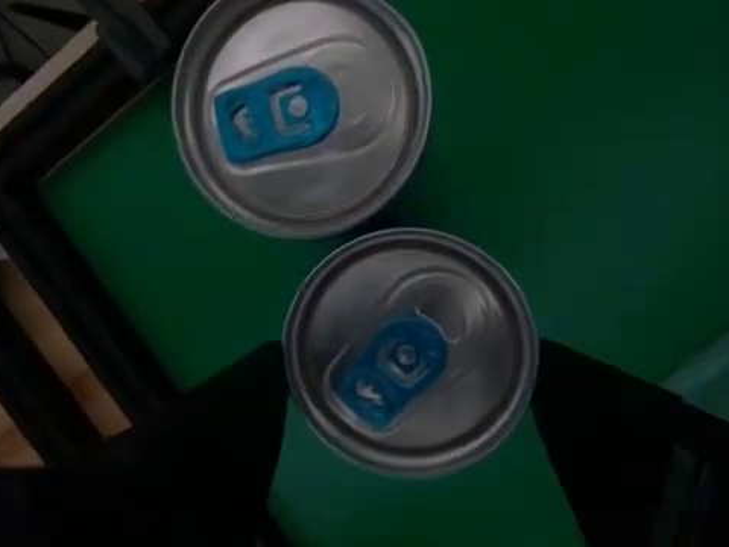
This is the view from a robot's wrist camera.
* **the can located at (412, 347) vertical alignment error from the tool axis, hand camera (centimetres):** up by 0.9
